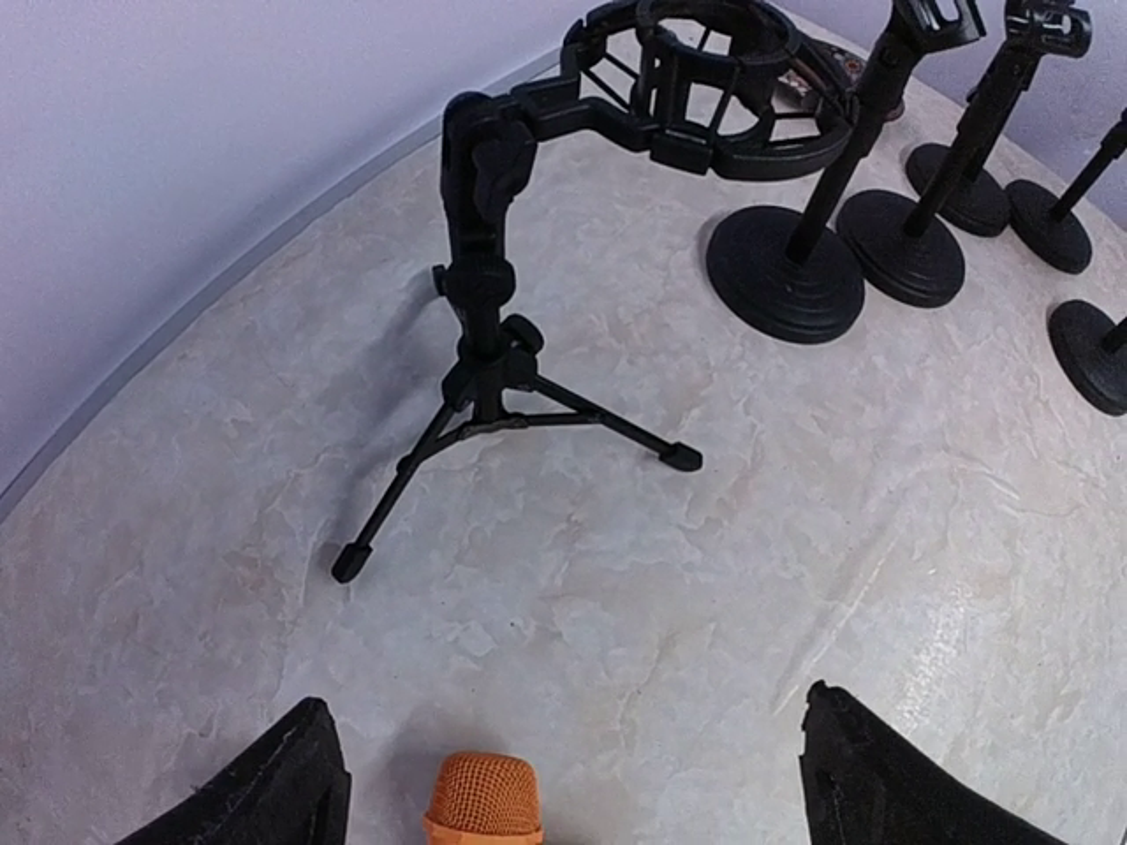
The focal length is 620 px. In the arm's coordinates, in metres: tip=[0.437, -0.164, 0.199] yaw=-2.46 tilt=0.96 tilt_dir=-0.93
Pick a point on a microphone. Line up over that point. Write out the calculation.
Microphone: at (486, 796)
Going straight down, the gripper lands at: (551, 734)
Gap right in the picture ≈ -0.026 m
Gap up in the picture ≈ -0.025 m
Picture right, in the arm's axes = (cos(yaw), sin(yaw)) = (cos(-2.46), sin(-2.46)) = (-0.777, -0.630)
Picture up, in the arm's axes = (-sin(yaw), cos(yaw)) = (0.630, -0.777)
Move = gap right * picture right + gap up * picture up = -0.026 * (-0.777, -0.630) + (-0.025) * (0.630, -0.777) = (0.004, 0.036) m
New position = tip + move = (0.437, -0.164) + (0.004, 0.036) = (0.441, -0.128) m
Length of the move = sqrt(0.004^2 + 0.036^2) = 0.036 m
Lined up already (within 0.02 m)? 0.036 >= 0.02, so no
